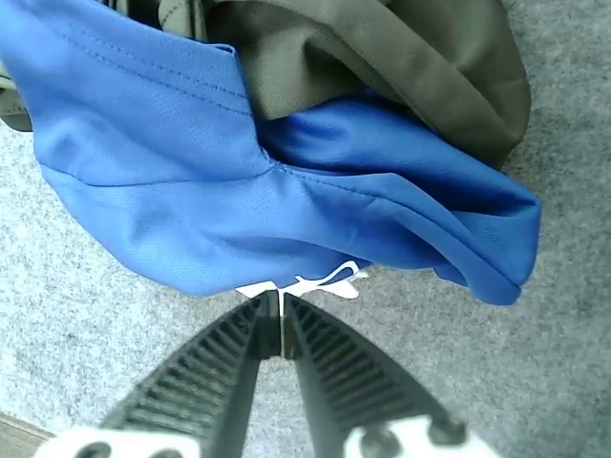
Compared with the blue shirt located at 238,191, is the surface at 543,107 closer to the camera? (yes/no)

No

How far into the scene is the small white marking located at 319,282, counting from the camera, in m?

0.189

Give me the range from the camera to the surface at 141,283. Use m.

0.287

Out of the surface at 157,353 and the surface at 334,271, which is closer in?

surface at 334,271

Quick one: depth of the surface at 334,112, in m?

0.165

